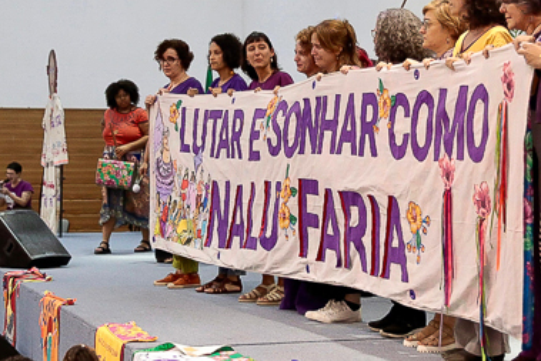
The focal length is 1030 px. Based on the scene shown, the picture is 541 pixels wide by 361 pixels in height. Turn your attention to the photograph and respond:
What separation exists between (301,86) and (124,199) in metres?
3.57

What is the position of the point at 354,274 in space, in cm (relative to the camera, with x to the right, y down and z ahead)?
(33, 37, 405)

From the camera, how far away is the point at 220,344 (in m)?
3.78

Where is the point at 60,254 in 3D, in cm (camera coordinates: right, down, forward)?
(-139, 49, 700)

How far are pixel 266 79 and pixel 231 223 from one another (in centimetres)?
72

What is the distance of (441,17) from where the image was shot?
3.85m

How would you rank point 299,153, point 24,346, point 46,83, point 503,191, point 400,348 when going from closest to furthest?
point 503,191 < point 400,348 < point 299,153 < point 24,346 < point 46,83

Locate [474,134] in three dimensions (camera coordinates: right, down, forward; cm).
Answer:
(65, -15, 326)

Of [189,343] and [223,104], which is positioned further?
[223,104]

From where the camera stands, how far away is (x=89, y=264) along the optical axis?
23.6ft

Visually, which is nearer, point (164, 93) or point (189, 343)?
point (189, 343)

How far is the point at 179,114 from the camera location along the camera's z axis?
571 centimetres

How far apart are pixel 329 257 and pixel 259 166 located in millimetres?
783

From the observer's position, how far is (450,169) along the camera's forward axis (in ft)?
11.2

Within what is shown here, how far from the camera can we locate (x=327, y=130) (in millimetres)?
4279

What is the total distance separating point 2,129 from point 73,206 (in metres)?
1.30

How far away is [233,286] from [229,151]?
75cm

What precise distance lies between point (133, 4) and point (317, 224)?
9.54 m

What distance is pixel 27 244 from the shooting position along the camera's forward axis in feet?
22.9

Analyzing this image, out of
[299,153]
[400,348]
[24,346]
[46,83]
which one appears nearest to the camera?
[400,348]

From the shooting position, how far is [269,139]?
15.7ft

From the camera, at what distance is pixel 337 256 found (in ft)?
13.7

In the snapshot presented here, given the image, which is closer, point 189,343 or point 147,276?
point 189,343
